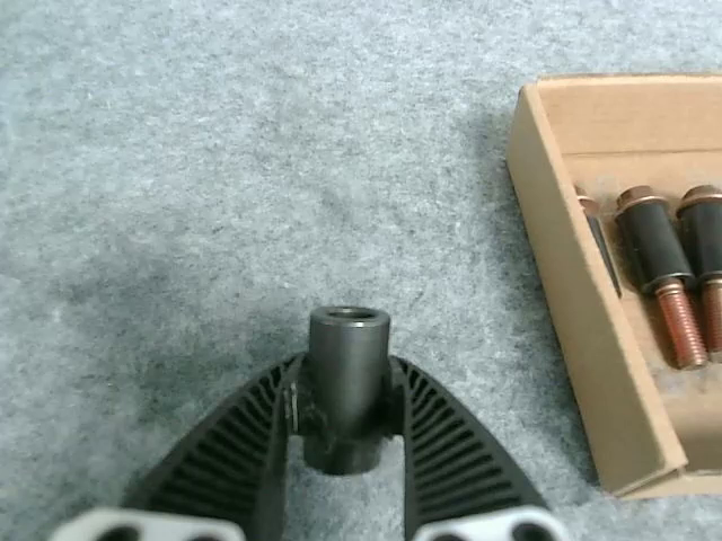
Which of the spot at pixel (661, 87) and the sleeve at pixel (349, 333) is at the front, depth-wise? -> The sleeve at pixel (349, 333)
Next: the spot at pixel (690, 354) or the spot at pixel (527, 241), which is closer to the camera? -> The spot at pixel (690, 354)
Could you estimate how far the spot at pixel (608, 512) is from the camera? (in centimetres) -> 15.4 cm
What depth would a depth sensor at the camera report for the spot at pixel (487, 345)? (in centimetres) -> 18.4 cm
